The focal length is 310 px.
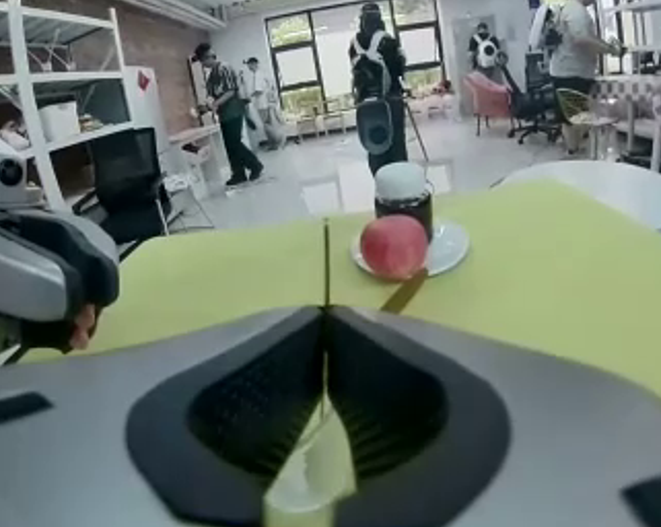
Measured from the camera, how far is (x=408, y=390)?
0.262 ft

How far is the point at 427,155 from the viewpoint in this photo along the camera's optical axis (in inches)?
121.18

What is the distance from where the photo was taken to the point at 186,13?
9.221ft

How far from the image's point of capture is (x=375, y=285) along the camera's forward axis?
1.224ft

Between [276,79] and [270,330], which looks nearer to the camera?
[270,330]

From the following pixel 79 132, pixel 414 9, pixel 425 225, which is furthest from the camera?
pixel 414 9

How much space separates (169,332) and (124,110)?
2.400 m

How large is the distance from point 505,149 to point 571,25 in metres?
1.399

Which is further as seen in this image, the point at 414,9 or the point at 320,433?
the point at 414,9

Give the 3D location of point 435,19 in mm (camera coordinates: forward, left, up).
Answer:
(3255, -1535, 3250)

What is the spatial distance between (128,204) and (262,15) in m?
3.379

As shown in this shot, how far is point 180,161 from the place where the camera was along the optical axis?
2.748m

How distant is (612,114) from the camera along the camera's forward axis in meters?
1.739

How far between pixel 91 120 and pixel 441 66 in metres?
4.194

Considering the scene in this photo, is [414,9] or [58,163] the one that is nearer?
[58,163]

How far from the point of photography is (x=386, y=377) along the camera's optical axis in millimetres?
87

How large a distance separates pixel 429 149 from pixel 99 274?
3.564 metres

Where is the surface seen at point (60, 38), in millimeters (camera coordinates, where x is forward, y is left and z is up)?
(1430, 2070, 1482)

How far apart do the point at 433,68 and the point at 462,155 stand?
5.594 ft

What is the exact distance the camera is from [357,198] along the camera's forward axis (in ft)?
8.357

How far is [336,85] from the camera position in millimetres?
3714

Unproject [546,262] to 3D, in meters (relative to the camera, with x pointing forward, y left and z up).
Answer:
(0.331, -0.249, -0.013)

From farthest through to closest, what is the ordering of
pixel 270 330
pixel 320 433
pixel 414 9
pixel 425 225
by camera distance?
pixel 414 9 > pixel 425 225 > pixel 320 433 > pixel 270 330
